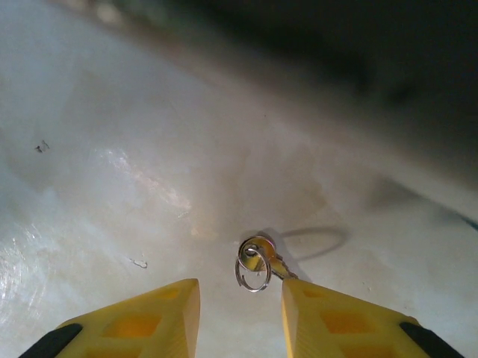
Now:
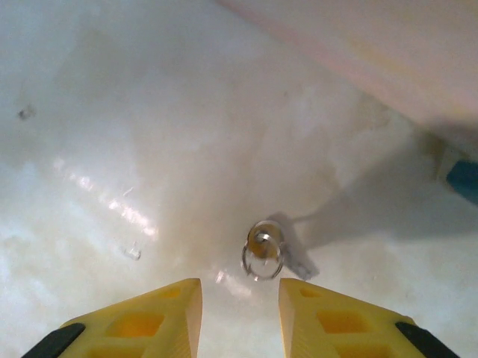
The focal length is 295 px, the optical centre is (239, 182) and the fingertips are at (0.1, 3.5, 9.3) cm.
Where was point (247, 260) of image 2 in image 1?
[241, 271]
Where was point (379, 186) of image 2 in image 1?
[366, 203]
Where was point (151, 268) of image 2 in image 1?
[157, 276]
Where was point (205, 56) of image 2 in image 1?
[185, 88]
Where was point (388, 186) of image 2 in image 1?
[376, 202]
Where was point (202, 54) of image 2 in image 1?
[182, 86]
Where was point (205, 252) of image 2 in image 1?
[203, 262]
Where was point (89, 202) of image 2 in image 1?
[100, 220]
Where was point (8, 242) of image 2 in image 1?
[41, 253]
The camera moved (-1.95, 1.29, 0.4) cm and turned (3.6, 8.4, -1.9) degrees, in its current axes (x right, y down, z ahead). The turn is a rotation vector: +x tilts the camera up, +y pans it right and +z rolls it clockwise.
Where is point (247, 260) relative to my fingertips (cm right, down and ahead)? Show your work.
Match in image 1: (241, 271)
Lens distortion: small
With the camera's turn undone = (241, 271) rotated by (-3.6, -8.4, 1.9) degrees = (194, 292)
Shift in x = 194 - 247 = -53 px
Pixels from centre = 194 - 239 = -45 px
Depth = (focal length * move right - pixels from centre * move ahead) / shift = (295 * (-1.95) - (-45) * 0.4) / (-53) = (-575.25 - (-18)) / (-53) = -557.25 / (-53) = 10.5 cm
Right of the camera = (x - centre x) * depth / focal length = (247 - 239) * 10.5 / 295 = 0.3 cm
Down from the camera = (y - centre y) * depth / focal length = (260 - 182) * 10.5 / 295 = 2.8 cm
Offset = (right, down, depth) - fingertips = (0.3, 2.8, 10.5) - (0.1, 3.5, 9.3) = (0.2, -0.7, 1.2) cm
Between the fingers? maybe
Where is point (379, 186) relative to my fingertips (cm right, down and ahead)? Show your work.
Match in image 1: (366, 203)
Lens distortion: small
With the camera's turn undone = (366, 203) rotated by (-3.6, -8.4, 1.9) degrees = (317, 224)
Shift in x = 317 - 379 = -62 px
Pixels from centre = 317 - 239 = 78 px
Depth = (focal length * move right - pixels from centre * move ahead) / shift = (295 * (-1.95) - 78 * 0.4) / (-62) = (-575.25 - 31.2) / (-62) = -606.45 / (-62) = 9.8 cm
Right of the camera = (x - centre x) * depth / focal length = (379 - 239) * 9.8 / 295 = 4.7 cm
Down from the camera = (y - centre y) * depth / focal length = (186 - 182) * 9.8 / 295 = 0.1 cm
Offset = (right, down, depth) - fingertips = (4.7, 0.1, 9.8) - (0.1, 3.5, 9.3) = (4.6, -3.4, 0.5) cm
Between the fingers? no
